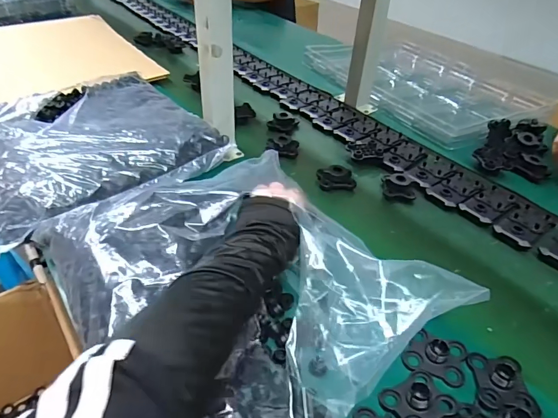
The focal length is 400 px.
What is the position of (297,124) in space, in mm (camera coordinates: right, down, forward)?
(38, -170, 807)

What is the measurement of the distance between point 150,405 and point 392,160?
1.909ft

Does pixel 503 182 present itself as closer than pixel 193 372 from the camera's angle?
No

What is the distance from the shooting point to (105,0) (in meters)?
1.45

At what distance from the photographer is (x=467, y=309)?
1.566 ft

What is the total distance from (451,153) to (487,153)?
0.06 metres

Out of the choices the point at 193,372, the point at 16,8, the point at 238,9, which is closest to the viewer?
the point at 193,372

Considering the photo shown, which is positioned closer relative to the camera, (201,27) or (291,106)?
(201,27)

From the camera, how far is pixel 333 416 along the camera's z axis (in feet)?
1.19

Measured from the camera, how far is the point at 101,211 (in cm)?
46.3

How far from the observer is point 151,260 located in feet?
1.37

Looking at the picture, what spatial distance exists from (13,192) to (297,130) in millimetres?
493

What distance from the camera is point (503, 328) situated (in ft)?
1.48

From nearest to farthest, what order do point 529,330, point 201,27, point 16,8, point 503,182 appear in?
point 529,330 < point 201,27 < point 503,182 < point 16,8

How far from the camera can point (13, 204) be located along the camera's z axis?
1.663 ft

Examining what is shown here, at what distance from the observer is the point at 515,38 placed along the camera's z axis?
0.91 m

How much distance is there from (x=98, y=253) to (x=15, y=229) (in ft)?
0.55

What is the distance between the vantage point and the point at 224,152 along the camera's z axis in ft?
2.12

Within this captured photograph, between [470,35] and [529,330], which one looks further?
[470,35]

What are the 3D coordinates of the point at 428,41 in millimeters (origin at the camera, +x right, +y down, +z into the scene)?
(511, -572, 1355)

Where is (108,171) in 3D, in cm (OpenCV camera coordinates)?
(-24.3, -5.3, 56.8)

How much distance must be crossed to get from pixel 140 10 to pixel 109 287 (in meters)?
1.26

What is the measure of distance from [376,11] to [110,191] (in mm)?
575
